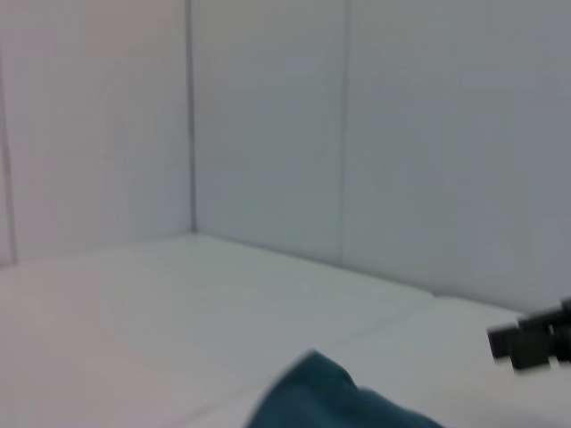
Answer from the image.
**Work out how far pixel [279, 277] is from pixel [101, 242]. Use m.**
approximately 0.36 meters

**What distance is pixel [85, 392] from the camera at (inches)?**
approximately 21 inches

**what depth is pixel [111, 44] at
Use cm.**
approximately 101 centimeters

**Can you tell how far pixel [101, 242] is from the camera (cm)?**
approximately 104 centimeters

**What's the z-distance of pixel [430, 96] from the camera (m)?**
approximately 0.84 meters

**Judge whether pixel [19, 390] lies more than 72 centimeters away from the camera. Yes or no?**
no

